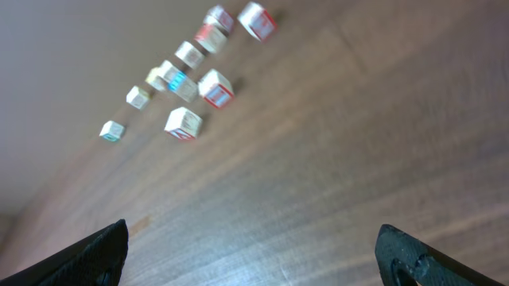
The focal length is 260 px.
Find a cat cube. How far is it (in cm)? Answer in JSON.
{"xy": [215, 86], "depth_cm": 30.8}
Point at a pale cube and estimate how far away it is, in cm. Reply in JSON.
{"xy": [112, 131], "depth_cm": 51.3}
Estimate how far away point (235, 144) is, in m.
0.276
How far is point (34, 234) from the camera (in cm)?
60.0
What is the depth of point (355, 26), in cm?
24.3
